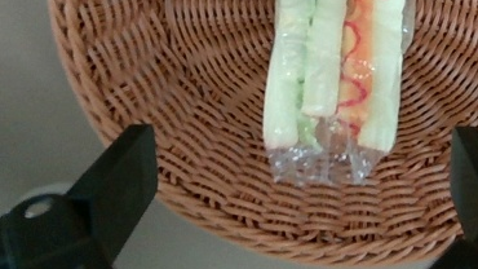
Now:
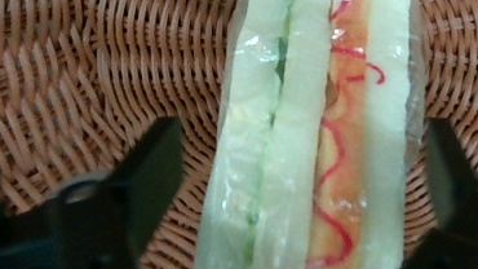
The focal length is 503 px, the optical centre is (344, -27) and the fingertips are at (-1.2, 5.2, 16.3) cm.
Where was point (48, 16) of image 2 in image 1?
out of view
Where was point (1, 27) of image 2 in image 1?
out of view
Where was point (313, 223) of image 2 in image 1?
[340, 81]
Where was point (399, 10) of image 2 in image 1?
out of view
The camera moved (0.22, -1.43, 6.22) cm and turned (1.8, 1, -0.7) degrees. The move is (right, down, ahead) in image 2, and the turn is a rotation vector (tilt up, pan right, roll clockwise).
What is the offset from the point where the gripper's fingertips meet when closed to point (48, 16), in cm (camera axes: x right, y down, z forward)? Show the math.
Same point in image 1: out of view, so can't triangulate
Depth by eye ≈ 20.7 cm
Right of the camera = (x - centre x) × depth / focal length = (48 - 344) × 20.7 / 503 = -12.2 cm
Down from the camera = (y - centre y) × depth / focal length = (16 - (-27)) × 20.7 / 503 = 1.8 cm
From the fingertips = (right, down, depth) - fingertips = (-12.2, 1.8, 20.7) - (-1.2, 5.2, 16.3) = (-11.0, -3.4, 4.4) cm
Is that point where the fingertips would close? no
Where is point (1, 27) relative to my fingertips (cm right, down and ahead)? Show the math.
Same point in image 1: out of view, so can't triangulate
Depth by eye ≈ 19.2 cm
Right of the camera = (x - centre x) × depth / focal length = (1 - 344) × 19.2 / 503 = -13.1 cm
Down from the camera = (y - centre y) × depth / focal length = (27 - (-27)) × 19.2 / 503 = 2.1 cm
From the fingertips = (right, down, depth) - fingertips = (-13.1, 2.1, 19.2) - (-1.2, 5.2, 16.3) = (-11.9, -3.1, 2.9) cm
Is that point where the fingertips would close? no
